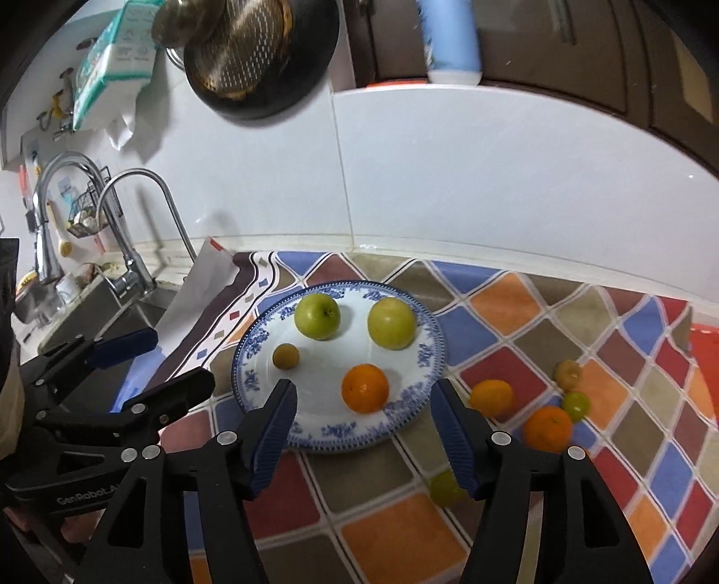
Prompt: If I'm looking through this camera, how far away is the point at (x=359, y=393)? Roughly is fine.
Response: Roughly 21 centimetres.

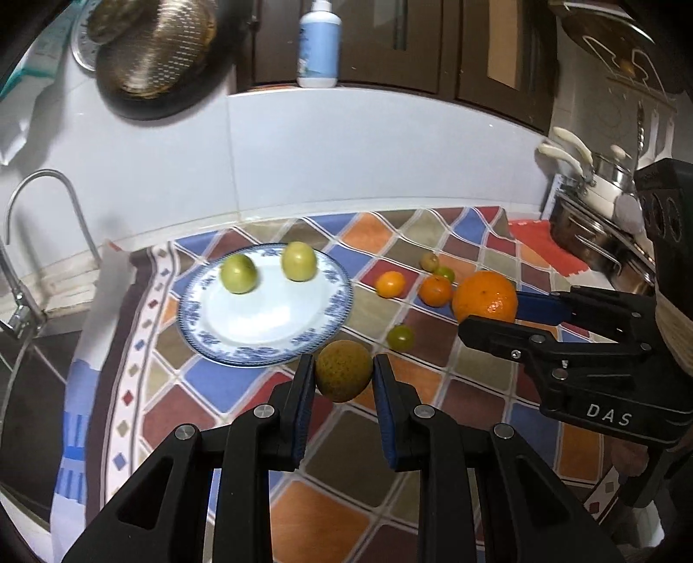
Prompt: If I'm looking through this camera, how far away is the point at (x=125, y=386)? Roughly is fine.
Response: Roughly 21 centimetres.

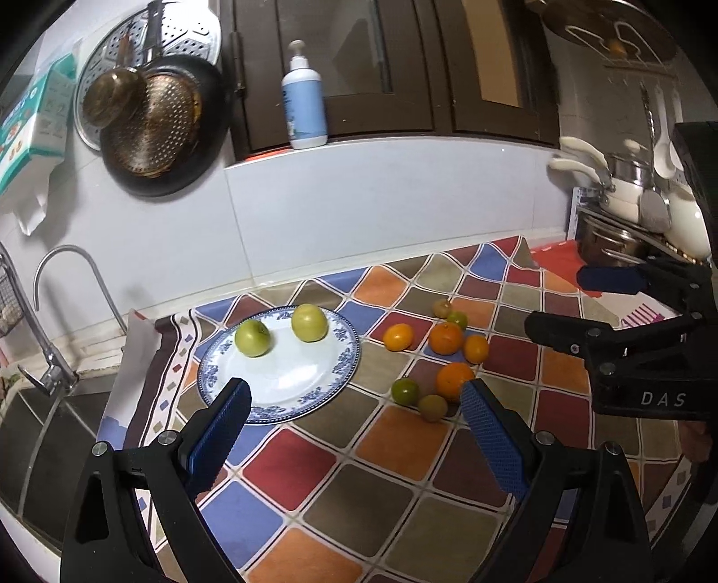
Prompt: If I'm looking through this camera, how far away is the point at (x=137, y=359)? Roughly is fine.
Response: Roughly 33 centimetres.

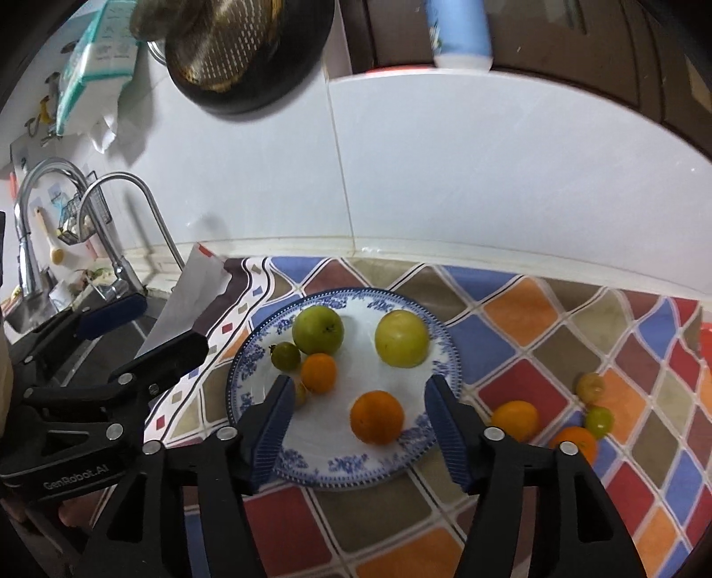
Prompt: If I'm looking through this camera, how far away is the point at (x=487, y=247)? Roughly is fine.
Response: Roughly 27 centimetres.

